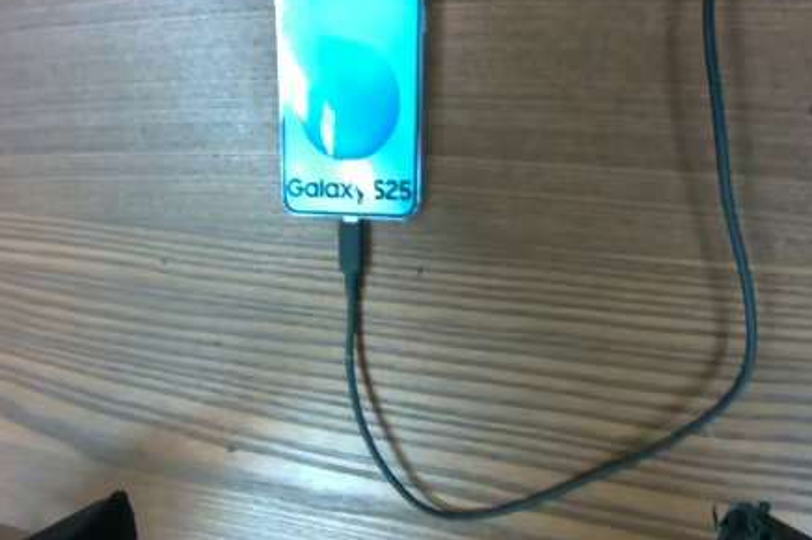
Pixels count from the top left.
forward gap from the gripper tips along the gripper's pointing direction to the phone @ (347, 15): 223 millimetres
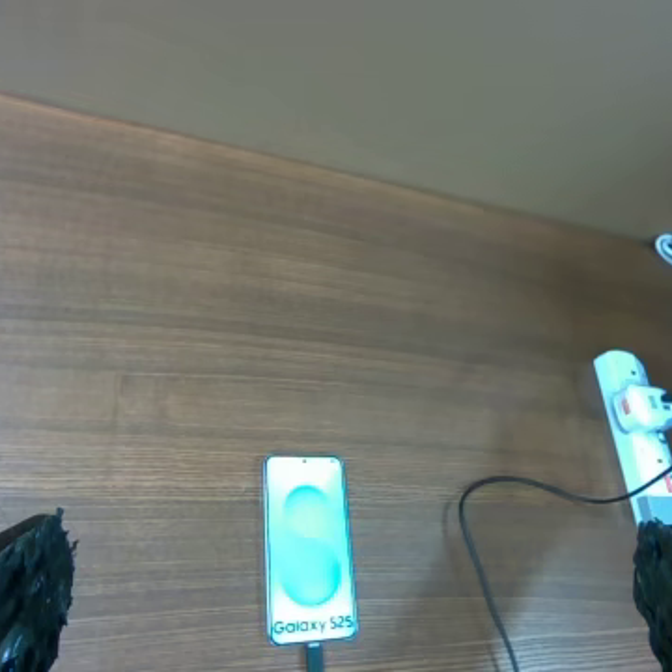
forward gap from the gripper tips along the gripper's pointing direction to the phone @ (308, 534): 301 millimetres
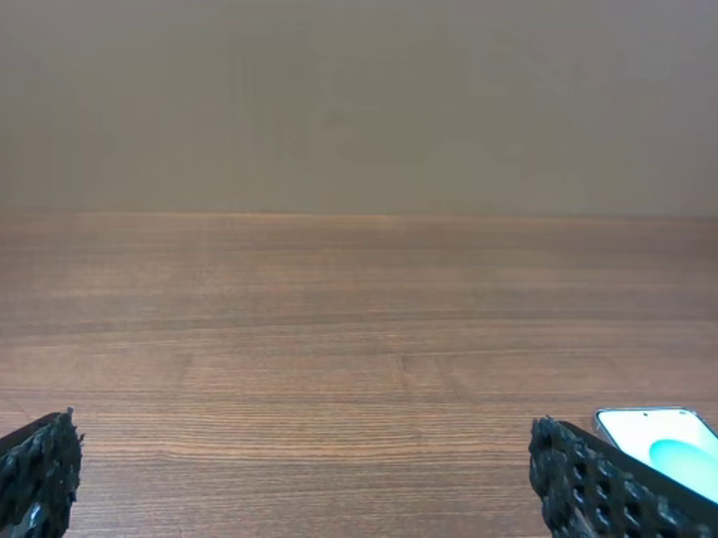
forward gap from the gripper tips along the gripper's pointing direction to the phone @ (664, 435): 160 millimetres
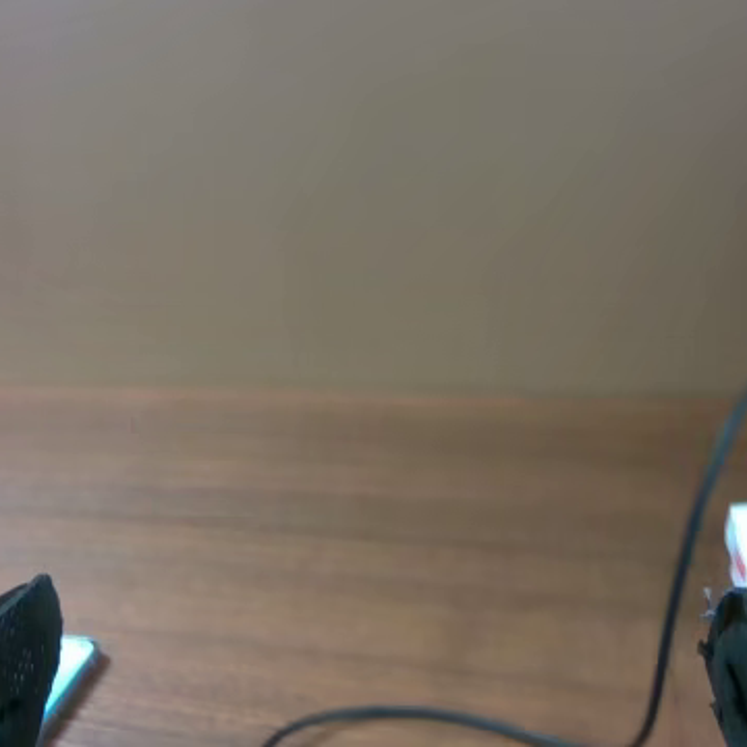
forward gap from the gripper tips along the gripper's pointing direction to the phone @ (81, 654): 184 millimetres
